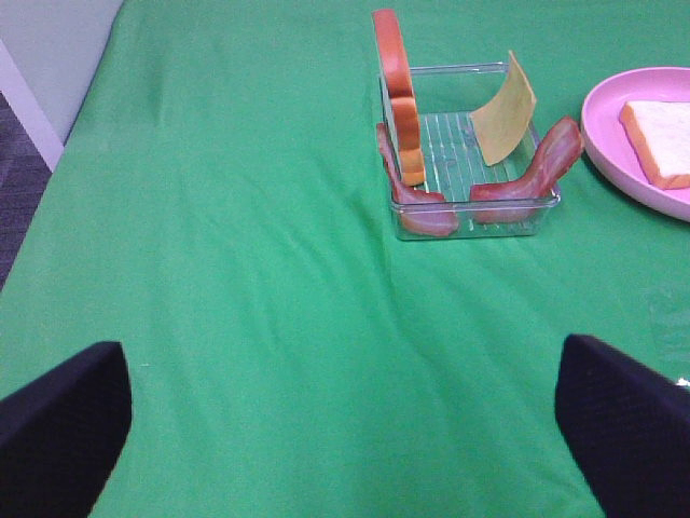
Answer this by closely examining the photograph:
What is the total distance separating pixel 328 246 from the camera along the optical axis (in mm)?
459

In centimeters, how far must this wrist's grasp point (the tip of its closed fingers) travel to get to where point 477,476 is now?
26.1

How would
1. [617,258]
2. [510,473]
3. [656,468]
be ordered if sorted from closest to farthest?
[656,468] → [510,473] → [617,258]

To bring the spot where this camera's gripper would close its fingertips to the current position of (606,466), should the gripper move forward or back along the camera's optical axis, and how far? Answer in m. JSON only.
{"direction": "back", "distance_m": 0.018}

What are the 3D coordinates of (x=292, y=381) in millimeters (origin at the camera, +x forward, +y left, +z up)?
(382, 36, -105)

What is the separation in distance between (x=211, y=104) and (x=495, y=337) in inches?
15.54

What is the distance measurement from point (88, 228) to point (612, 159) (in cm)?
48.7

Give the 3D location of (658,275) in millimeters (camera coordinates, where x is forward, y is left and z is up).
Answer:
(426, -250, -32)

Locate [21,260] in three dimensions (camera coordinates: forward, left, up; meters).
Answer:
(0.464, 0.278, -0.022)

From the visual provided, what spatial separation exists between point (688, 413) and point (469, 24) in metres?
0.669

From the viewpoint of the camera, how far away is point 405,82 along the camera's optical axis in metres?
0.424

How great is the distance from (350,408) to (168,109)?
15.55 inches

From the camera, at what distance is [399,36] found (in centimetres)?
43.5

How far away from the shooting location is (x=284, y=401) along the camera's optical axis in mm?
373

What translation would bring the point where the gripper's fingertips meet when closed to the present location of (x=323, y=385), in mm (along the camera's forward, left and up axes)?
(258, 13, -75)

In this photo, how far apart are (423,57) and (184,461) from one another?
0.499m

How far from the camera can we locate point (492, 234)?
45.6 centimetres

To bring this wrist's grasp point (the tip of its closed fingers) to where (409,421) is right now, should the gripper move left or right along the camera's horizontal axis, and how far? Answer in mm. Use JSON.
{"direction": "right", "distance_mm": 45}

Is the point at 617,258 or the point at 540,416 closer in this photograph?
the point at 540,416

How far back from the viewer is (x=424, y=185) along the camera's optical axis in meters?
0.485

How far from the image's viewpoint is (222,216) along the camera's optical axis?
0.487 m

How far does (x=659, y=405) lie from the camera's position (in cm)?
8.8

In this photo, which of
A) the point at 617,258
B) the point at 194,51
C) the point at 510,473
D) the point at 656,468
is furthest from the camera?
the point at 194,51

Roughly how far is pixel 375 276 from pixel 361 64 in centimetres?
30.8

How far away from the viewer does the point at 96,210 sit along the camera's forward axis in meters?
0.498

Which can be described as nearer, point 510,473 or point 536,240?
point 510,473

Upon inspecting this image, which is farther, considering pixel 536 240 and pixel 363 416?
pixel 536 240
